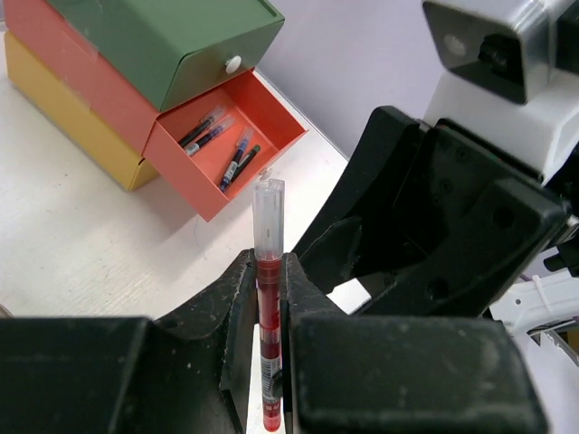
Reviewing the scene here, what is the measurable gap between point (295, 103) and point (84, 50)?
508mm

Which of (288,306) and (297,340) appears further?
(288,306)

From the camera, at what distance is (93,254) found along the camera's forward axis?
1.284 feet

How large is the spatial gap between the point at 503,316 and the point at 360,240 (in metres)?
0.405

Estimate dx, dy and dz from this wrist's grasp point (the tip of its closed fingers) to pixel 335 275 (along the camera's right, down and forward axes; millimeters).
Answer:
(33, 13, 40)

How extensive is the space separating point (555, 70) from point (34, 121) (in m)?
0.506

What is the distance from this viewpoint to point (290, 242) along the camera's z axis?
0.551m

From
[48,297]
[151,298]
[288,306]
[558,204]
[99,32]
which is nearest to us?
[288,306]

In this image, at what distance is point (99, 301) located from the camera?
373 millimetres

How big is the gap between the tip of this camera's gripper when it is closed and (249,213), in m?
0.390

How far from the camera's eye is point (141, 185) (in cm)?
46.2

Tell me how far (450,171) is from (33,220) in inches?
16.05

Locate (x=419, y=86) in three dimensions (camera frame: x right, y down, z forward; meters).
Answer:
(0.252, -0.248, 0.651)

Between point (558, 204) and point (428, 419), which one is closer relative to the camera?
point (428, 419)

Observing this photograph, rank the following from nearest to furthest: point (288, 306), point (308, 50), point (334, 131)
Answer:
point (288, 306)
point (308, 50)
point (334, 131)

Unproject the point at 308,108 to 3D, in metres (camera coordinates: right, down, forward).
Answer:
(0.057, -0.244, 0.778)

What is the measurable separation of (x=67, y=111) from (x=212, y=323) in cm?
43.2

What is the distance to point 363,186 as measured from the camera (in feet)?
0.527

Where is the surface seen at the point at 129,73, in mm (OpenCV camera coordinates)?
(-142, -136, 327)

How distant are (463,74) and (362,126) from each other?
0.623m

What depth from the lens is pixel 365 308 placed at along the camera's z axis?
5.63 inches

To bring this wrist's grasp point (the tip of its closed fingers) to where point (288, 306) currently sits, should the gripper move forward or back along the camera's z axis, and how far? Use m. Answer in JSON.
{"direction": "back", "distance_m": 0.062}

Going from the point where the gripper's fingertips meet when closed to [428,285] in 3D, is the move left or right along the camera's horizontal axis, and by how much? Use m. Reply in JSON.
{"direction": "right", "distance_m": 0.060}

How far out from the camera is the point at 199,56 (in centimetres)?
31.1

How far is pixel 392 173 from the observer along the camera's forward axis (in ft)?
0.526

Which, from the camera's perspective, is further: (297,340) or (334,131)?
(334,131)

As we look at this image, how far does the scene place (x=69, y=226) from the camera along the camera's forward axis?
0.392 m
